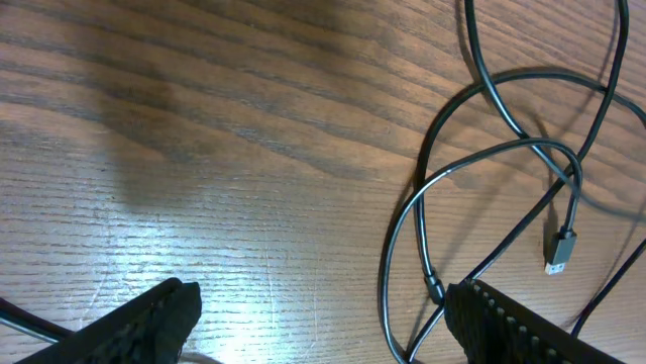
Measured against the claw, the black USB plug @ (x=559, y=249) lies right.
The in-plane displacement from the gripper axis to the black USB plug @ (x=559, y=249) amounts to 177 mm to the right and 80 mm down.
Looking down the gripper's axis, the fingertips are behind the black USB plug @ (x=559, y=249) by 127 mm.
